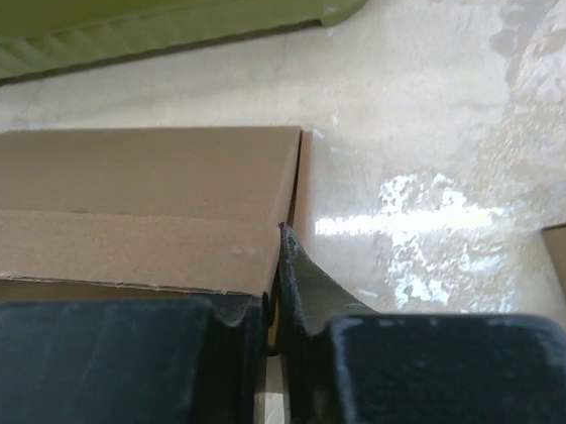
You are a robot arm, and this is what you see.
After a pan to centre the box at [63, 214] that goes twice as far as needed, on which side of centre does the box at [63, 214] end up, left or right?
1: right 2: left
1
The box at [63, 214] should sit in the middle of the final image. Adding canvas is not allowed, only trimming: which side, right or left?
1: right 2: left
1
